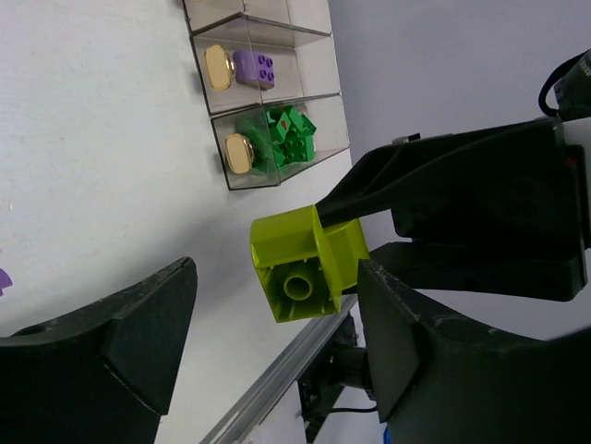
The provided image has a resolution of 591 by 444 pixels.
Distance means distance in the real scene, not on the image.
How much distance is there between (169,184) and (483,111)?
0.575 metres

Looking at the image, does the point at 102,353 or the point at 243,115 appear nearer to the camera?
the point at 102,353

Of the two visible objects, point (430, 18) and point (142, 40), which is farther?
point (430, 18)

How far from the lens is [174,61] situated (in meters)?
0.337

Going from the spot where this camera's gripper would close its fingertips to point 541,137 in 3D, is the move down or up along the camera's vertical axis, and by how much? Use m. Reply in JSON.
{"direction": "up", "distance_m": 0.053}

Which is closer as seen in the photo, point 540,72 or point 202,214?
point 202,214

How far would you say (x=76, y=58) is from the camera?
0.846 feet

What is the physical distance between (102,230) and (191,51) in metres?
0.199

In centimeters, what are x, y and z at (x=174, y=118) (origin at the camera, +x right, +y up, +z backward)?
(-10.6, 9.8, -33.4)

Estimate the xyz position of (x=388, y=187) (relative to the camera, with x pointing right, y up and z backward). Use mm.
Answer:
(48, 19, -176)

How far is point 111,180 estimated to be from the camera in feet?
0.913

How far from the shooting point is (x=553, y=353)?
0.042 m

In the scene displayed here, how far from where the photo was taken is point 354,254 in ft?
0.591

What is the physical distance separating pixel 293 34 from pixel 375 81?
31.0 cm

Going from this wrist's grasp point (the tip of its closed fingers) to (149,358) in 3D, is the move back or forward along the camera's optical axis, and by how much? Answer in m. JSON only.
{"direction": "back", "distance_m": 0.050}

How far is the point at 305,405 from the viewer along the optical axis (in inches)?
20.23

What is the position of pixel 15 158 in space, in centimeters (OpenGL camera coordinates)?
(-17.0, 4.2, -22.3)

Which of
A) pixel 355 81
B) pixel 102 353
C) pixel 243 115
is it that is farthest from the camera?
pixel 355 81

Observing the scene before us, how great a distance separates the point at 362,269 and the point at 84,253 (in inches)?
8.40

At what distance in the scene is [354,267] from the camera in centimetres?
18.1

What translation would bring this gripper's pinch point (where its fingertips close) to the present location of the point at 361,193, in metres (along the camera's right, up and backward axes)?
(0.044, 0.033, -0.042)

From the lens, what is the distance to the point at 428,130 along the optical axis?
2.252 ft

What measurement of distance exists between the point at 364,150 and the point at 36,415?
0.744 metres

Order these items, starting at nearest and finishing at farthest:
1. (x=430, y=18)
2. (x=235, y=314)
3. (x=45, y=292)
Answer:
(x=45, y=292)
(x=235, y=314)
(x=430, y=18)

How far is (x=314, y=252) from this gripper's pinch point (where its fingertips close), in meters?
0.019

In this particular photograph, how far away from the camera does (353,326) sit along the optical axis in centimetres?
67.6

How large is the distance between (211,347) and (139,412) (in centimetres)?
28.5
